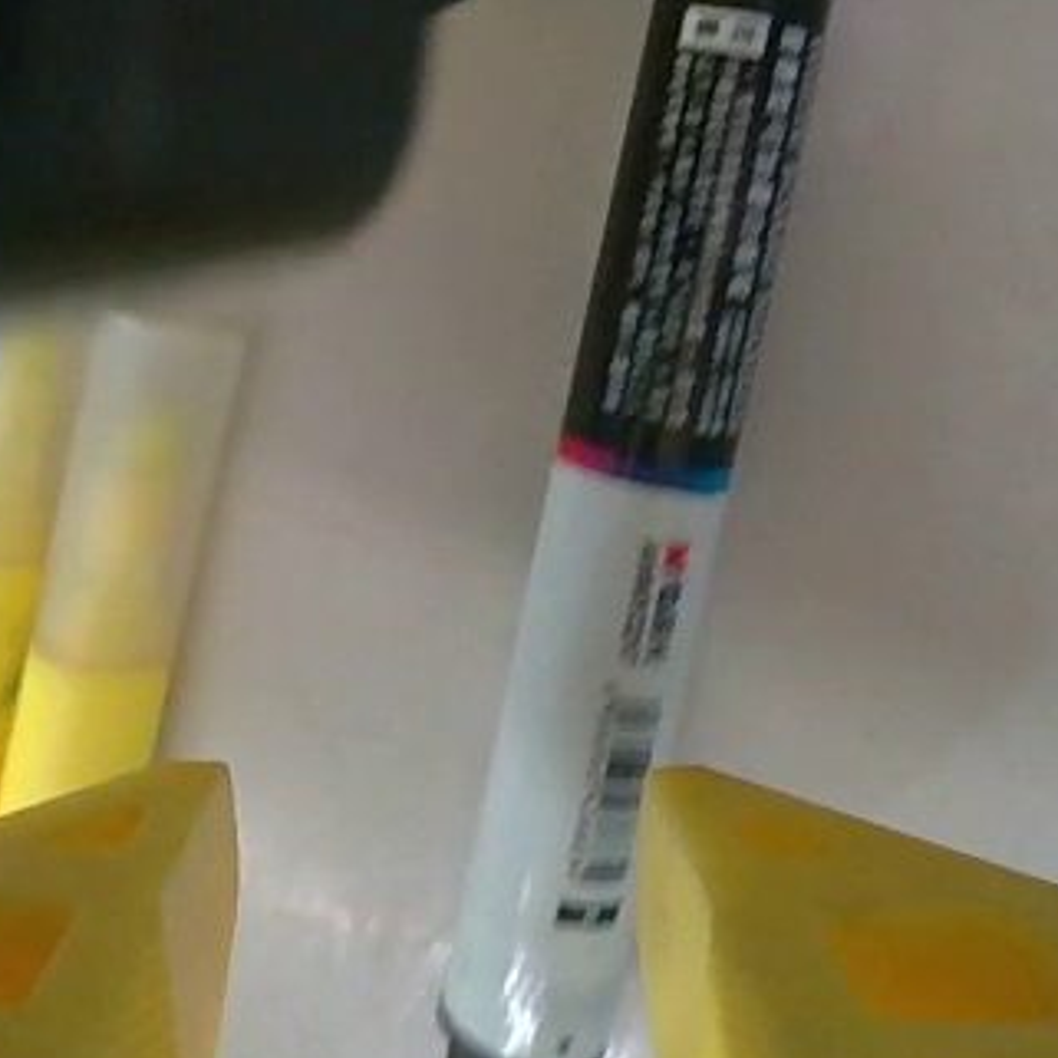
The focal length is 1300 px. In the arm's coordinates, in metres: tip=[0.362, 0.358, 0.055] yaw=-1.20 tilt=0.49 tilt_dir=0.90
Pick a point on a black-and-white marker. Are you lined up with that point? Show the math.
Black-and-white marker: pixel (654, 463)
Where the gripper would land: (498, 733)
Offset right in the picture ≈ 0.014 m
Offset up in the picture ≈ 0.025 m
Picture right, in the arm's axes = (cos(yaw), sin(yaw)) = (cos(-1.20), sin(-1.20)) = (0.362, -0.932)
Picture up, in the arm's axes = (-sin(yaw), cos(yaw)) = (0.932, 0.362)
Move = offset right * picture right + offset up * picture up = 0.014 * (0.362, -0.932) + 0.025 * (0.932, 0.362) = (0.028, -0.004) m
Goal = tip + move = (0.362, 0.358) + (0.028, -0.004) = (0.390, 0.354) m
Length of the move = sqrt(0.028^2 + (-0.004)^2) = 0.028 m
Lined up (within 0.02 m)? 0.028 >= 0.02, so no
